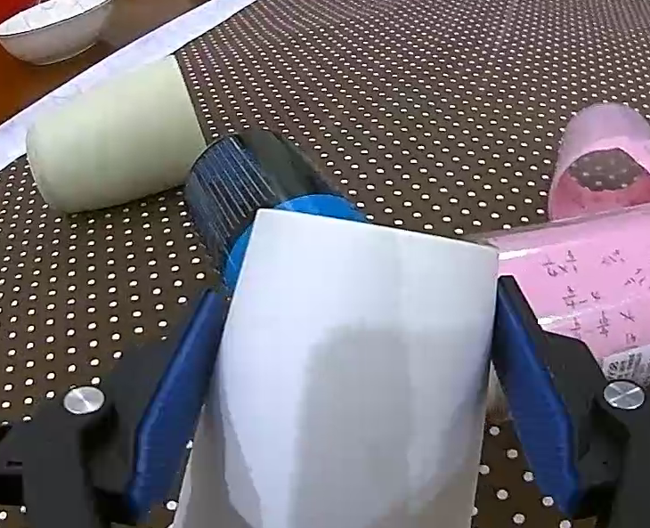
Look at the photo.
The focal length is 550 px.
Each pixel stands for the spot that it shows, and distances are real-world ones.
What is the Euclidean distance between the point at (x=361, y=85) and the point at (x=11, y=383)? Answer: 327 mm
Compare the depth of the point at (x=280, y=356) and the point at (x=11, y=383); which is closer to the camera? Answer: the point at (x=280, y=356)
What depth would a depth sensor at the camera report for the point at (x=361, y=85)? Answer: 416 mm
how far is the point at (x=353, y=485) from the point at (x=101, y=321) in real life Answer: 198 mm
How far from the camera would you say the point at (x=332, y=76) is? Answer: 435 mm
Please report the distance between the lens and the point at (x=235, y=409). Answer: 98 mm
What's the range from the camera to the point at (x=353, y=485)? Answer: 90 mm
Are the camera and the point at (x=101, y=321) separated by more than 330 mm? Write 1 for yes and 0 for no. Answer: 0
